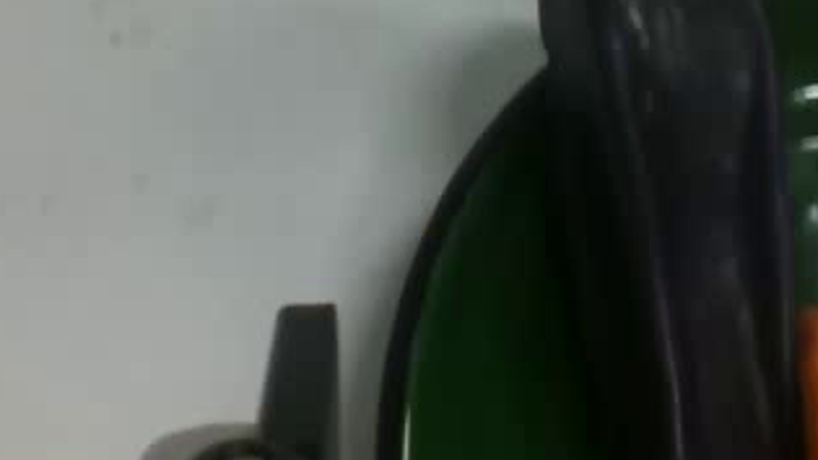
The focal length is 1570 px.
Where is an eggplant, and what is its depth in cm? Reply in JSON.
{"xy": [666, 172], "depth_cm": 29.5}
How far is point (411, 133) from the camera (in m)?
0.364
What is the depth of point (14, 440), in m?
0.340
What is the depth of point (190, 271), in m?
0.353
